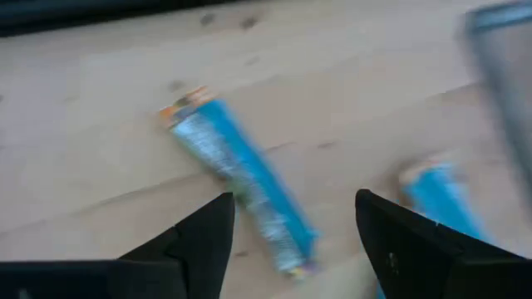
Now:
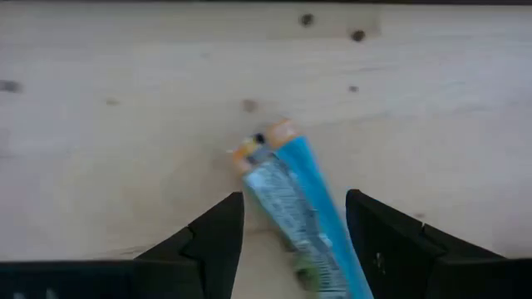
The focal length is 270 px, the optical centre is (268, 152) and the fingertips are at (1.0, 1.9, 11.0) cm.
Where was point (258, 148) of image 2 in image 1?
[183, 107]
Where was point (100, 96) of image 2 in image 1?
[60, 96]
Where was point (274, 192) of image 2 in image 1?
[196, 135]
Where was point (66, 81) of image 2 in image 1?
[33, 89]
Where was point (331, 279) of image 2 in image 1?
[257, 193]
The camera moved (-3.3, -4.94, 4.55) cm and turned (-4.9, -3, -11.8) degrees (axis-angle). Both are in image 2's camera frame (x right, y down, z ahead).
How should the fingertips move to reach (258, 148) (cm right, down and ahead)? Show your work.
Match in image 1: (183, 107)
Lens distortion: small
Corrected for the turn = (183, 107) rotated by (4.9, 3, 11.8) degrees = (210, 69)
Shift in y = 69 - 148 = -79 px
Pixels from centre = 69 - 152 = -83 px
Depth = (focal length * move down - pixels from centre * move ahead) / shift = (270 * (-4.94) - (-83) * 4.55) / (-79) = (-1333.8 - (-377.65)) / (-79) = -956.15 / (-79) = 12.1 cm
Right of the camera = (x - centre x) * depth / focal length = (258 - 268) * 12.1 / 270 = -0.4 cm
Down from the camera = (y - centre y) * depth / focal length = (148 - 152) * 12.1 / 270 = -0.2 cm
Offset = (right, down, depth) - fingertips = (-0.4, -0.2, 12.1) - (1.0, 1.9, 11.0) = (-1.4, -2.1, 1.1) cm
If I closed now, would that point be between the fingertips? no
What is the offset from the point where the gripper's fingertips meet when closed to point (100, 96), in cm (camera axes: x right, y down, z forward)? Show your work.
Match in image 1: (60, 96)
Lens distortion: small
Corrected for the turn = (60, 96) rotated by (4.9, 3, 11.8) degrees = (94, 34)
Shift in y = 34 - 96 = -62 px
Pixels from centre = 34 - 152 = -118 px
Depth = (focal length * move down - pixels from centre * move ahead) / shift = (270 * (-4.94) - (-118) * 4.55) / (-62) = (-1333.8 - (-536.9)) / (-62) = -796.9 / (-62) = 12.9 cm
Right of the camera = (x - centre x) * depth / focal length = (100 - 268) * 12.9 / 270 = -8.0 cm
Down from the camera = (y - centre y) * depth / focal length = (96 - 152) * 12.9 / 270 = -2.7 cm
Offset = (right, down, depth) - fingertips = (-8.0, -2.7, 12.9) - (1.0, 1.9, 11.0) = (-9.0, -4.6, 1.9) cm
If I closed now, would that point be between the fingertips? no
